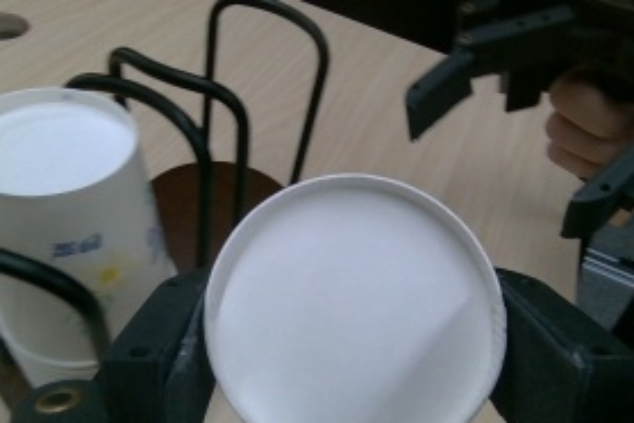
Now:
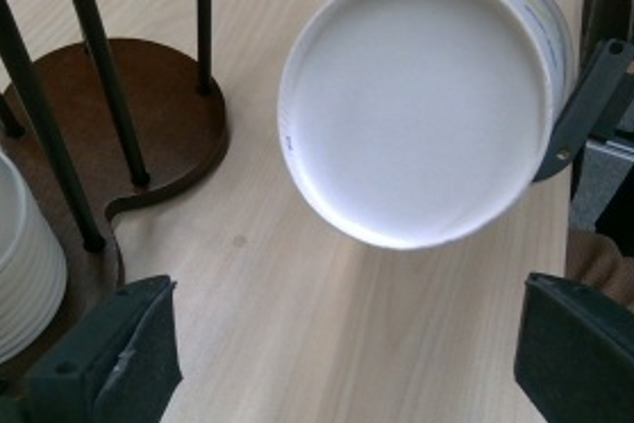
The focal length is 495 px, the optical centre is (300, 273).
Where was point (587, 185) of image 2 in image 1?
[593, 307]
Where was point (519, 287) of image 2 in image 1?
hidden
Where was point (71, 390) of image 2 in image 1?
on the gripper
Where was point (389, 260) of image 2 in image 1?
hidden
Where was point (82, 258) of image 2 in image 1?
hidden
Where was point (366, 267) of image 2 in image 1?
hidden
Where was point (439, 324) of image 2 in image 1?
hidden
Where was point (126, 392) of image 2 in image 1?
on the gripper
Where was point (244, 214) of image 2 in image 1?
hidden
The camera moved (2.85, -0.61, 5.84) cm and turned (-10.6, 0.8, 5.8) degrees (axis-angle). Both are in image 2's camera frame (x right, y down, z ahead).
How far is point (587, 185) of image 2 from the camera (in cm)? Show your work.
Same point in image 1: (593, 307)
Lens distortion: small
Without the rotation = (593, 307) rotated by (10.6, -0.8, -5.8) degrees = (584, 186)
Shift in x = 584 - 587 = -3 px, too small to triangulate
Estimated depth ≈ 112.4 cm
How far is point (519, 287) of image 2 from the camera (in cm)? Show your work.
Same point in image 1: hidden, so can't triangulate
Estimated depth ≈ 22.9 cm
